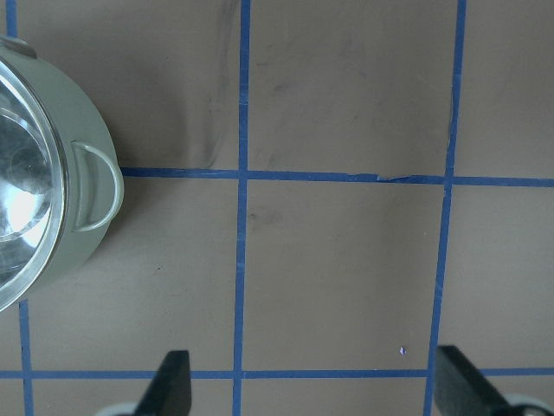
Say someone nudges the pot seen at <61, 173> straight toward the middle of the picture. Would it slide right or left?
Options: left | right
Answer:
right
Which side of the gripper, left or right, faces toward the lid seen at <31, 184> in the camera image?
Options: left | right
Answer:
left
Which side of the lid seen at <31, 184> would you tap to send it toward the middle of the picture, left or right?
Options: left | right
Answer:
left
